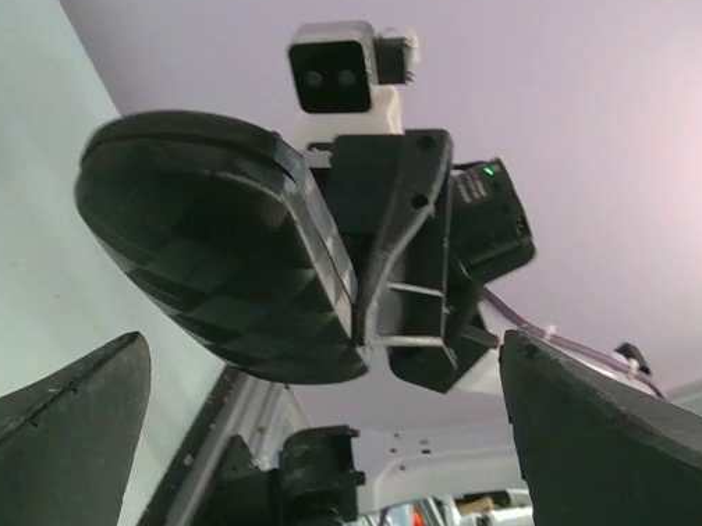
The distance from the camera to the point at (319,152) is 31.6 cm.
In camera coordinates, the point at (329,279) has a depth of 18.0 cm.
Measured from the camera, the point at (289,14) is 72.6 cm away.
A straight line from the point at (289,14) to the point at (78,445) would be 70.7 cm long.
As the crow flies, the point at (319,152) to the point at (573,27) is 52.6 cm.
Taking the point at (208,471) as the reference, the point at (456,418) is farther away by 31.1 cm.
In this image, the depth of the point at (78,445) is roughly 10.3 cm.
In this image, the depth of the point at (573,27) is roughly 70.8 cm.
